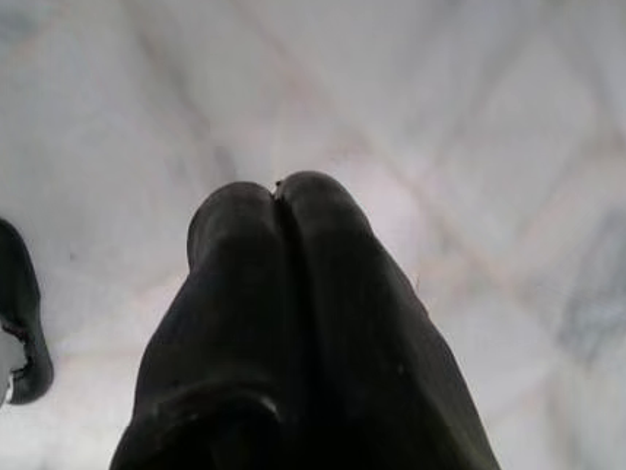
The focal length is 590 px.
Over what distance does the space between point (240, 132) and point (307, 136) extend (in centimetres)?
7.7

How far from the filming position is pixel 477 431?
8.4 centimetres

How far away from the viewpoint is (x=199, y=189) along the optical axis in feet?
2.08

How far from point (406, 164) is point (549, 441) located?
433mm

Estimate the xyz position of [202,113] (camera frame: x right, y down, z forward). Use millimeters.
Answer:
(-120, -131, 631)

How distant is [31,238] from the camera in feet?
1.91

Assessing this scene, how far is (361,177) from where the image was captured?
69.7 centimetres

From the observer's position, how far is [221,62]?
2.081 feet

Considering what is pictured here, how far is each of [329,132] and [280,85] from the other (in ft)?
0.25

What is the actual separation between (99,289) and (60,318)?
50 mm

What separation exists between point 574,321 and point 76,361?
24.95 inches

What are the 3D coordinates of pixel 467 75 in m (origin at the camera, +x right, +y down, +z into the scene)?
(0.183, -0.191, 0.736)

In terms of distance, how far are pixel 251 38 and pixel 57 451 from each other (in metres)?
0.49

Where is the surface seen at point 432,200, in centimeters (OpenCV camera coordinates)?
(14.2, -4.1, 73.1)

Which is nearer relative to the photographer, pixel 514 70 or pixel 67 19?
pixel 67 19

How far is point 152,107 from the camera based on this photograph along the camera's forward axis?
61.4 centimetres

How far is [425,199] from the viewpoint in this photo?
28.64 inches

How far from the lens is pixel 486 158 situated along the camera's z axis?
753 mm

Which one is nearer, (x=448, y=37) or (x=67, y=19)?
(x=67, y=19)

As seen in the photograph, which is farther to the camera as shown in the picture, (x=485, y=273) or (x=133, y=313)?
(x=485, y=273)

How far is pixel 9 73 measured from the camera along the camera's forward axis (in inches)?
22.29
